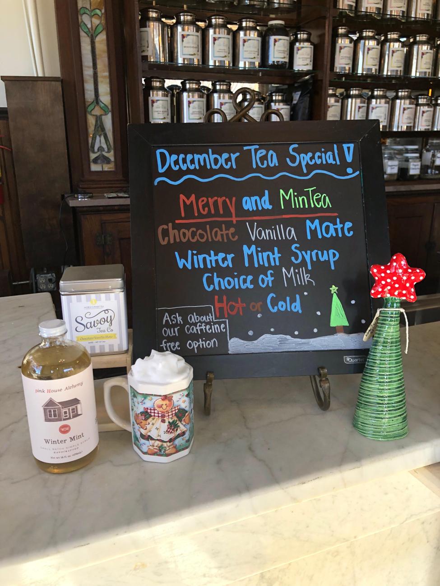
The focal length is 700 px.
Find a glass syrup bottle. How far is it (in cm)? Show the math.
Position in the image: (60, 401)
Edge pixels: (52, 319), (67, 472)
Span in pixels = sqrt((67 - 52)^2 + (472 - 319)^2) = 154 px
Actual span: about 20.1 cm
Depth = focal length * actual span / span in pixels = 700 * 20.1 / 154 = 91.4 cm
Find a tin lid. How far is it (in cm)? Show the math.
Position in the image: (92, 279)
Edge pixels: (60, 281), (123, 275)
Span in pixels = sqrt((123 - 60)^2 + (281 - 275)^2) = 63 px
Actual span: about 9.5 cm
Depth = focal length * actual span / span in pixels = 700 * 9.5 / 63 = 105.6 cm
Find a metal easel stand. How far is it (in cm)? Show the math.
Position in the image: (321, 387)
Edge pixels: (319, 367), (324, 410)
Span in pixels = sqrt((324 - 319)^2 + (410 - 367)^2) = 43 px
Actual span: about 6.8 cm
Depth = focal length * actual span / span in pixels = 700 * 6.8 / 43 = 110.7 cm
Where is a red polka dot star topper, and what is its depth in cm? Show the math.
Position in the image: (396, 279)
Edge pixels: (375, 279), (424, 277)
Span in pixels = sqrt((424 - 375)^2 + (279 - 277)^2) = 49 px
Actual span: about 6.9 cm
Depth = focal length * actual span / span in pixels = 700 * 6.9 / 49 = 98.6 cm
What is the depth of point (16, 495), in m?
0.911
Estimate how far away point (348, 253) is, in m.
1.113
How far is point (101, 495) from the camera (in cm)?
91.1
